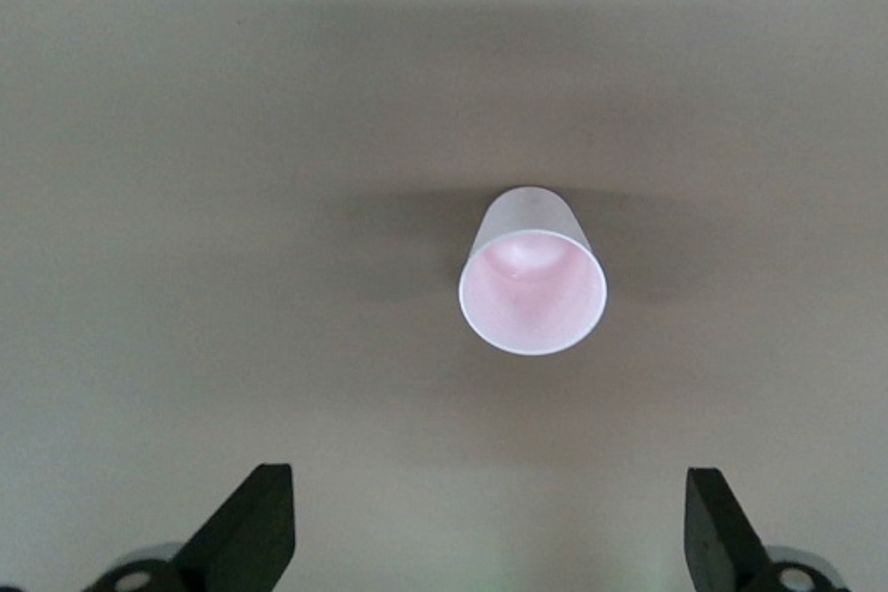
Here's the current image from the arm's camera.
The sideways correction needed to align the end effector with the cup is 8 mm to the right.
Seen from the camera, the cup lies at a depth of 410 mm.
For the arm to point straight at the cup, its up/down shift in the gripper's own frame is 3 mm up.
